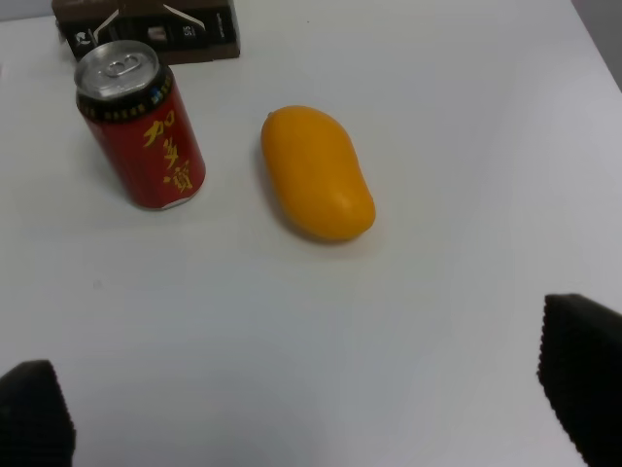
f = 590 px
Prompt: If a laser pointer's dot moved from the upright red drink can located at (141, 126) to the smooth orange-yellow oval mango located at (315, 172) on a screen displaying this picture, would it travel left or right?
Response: Right.

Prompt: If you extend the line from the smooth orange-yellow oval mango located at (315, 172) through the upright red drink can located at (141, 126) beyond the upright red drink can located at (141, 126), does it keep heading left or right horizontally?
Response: Left.

